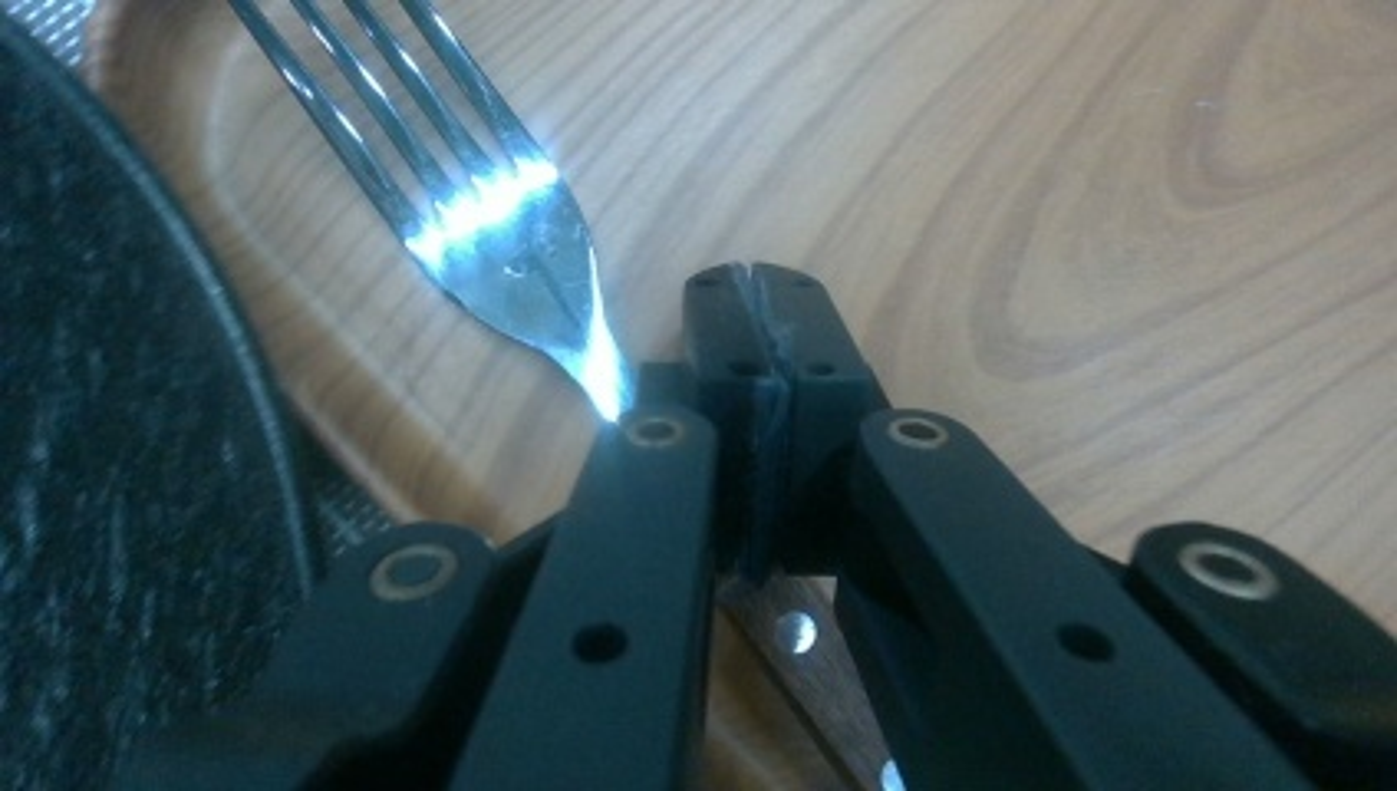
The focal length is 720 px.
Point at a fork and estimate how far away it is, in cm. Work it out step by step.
Position in the image: (482, 215)
Opposite edges: (396, 229), (525, 132)
Size in pixels = sqrt((525 - 396)^2 + (229 - 132)^2) = 161 px
Real size: about 2.3 cm
Depth = focal length * real size / size in pixels = 720 * 2.3 / 161 = 10.3 cm
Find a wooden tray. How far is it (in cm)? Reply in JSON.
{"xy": [1075, 186], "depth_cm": 11.6}
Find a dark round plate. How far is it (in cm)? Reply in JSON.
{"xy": [156, 548], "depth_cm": 8.4}
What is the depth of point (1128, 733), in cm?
4.7
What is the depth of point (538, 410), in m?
0.10
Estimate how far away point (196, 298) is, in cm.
8.2
